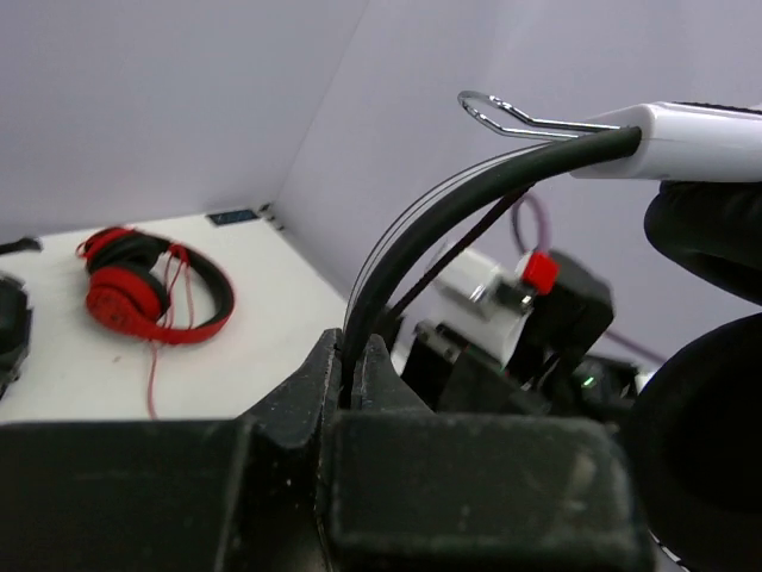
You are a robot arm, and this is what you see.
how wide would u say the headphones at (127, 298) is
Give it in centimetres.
Approximately 18.4 cm
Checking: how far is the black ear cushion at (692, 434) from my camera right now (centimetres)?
Approximately 16.0 cm
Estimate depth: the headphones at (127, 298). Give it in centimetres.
Approximately 53.4 cm
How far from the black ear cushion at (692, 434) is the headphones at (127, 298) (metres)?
Approximately 0.543 m
